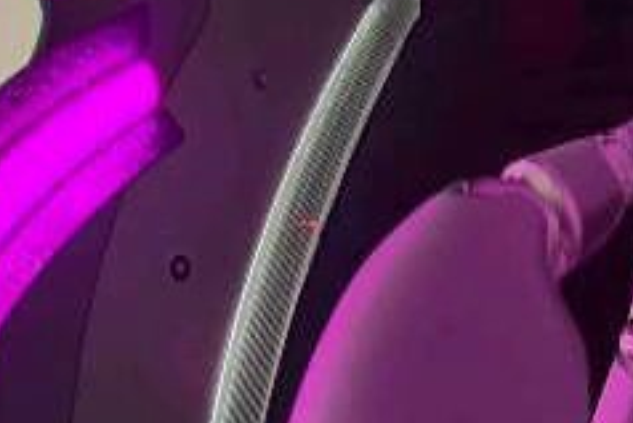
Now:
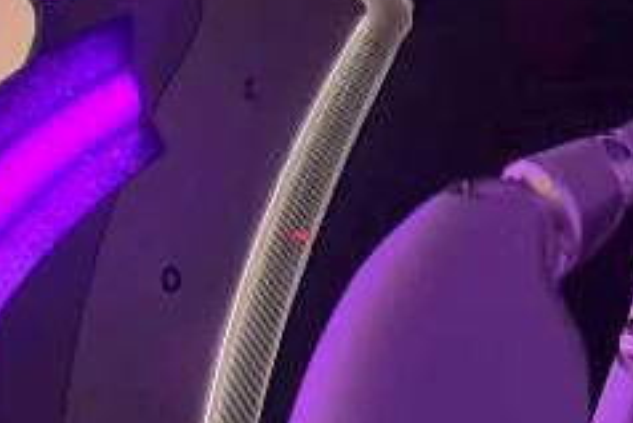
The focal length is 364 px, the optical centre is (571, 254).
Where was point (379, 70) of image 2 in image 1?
[386, 59]
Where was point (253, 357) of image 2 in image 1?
[262, 350]
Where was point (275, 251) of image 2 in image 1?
[283, 242]
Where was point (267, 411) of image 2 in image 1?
[273, 406]
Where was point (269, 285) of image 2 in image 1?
[277, 275]
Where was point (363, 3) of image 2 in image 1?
out of view
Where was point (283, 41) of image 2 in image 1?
[290, 31]
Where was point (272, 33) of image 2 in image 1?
[279, 23]
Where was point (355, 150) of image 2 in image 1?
[362, 140]
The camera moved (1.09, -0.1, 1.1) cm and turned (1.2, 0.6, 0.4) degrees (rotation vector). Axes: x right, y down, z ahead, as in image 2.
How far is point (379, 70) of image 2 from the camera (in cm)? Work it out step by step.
In image 1: (386, 59)
Lens distortion: too large to triangulate
Depth by eye: about 149.1 cm
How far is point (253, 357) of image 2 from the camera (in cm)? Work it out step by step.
In image 1: (262, 350)
Lens distortion: too large to triangulate
Depth by eye: about 91.3 cm
